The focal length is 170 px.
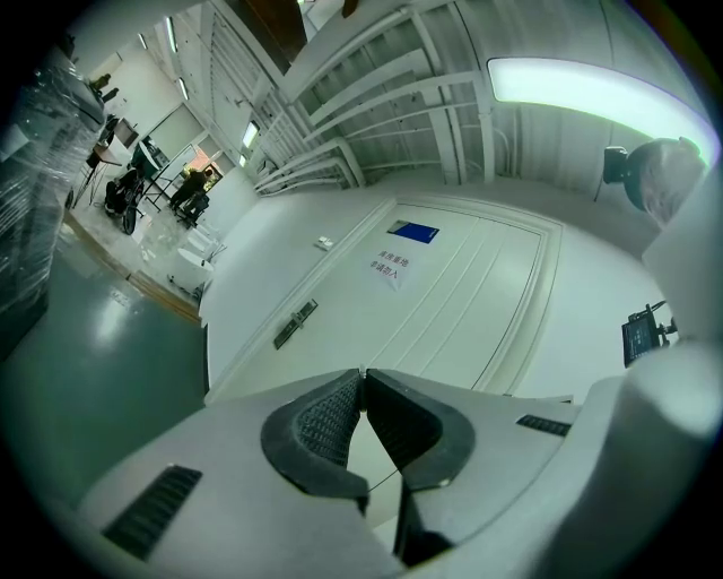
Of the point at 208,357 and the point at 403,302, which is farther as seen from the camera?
the point at 208,357

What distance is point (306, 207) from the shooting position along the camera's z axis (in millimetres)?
1966

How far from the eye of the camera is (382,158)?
1506 mm

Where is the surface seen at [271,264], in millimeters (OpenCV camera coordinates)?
(-828, -239, 1493)

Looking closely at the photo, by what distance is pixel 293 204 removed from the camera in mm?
2404

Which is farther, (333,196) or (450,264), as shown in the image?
(333,196)

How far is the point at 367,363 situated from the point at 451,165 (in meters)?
1.264

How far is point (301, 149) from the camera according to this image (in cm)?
193.7

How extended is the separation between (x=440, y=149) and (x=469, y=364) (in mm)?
1205

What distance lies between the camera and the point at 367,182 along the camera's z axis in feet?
5.033

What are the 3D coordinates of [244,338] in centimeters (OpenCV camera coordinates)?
(-82.0, 35.2, 105.8)

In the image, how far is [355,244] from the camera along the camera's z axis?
3.492ft

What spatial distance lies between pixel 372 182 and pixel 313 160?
87.8 cm

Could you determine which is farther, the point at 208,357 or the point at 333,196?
the point at 333,196

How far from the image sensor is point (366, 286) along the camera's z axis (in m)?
0.828

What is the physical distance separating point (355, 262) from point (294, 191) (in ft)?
9.693

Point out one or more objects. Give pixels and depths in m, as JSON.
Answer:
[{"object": "lock", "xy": [295, 325], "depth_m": 0.891}]

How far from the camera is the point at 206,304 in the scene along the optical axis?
193.4cm
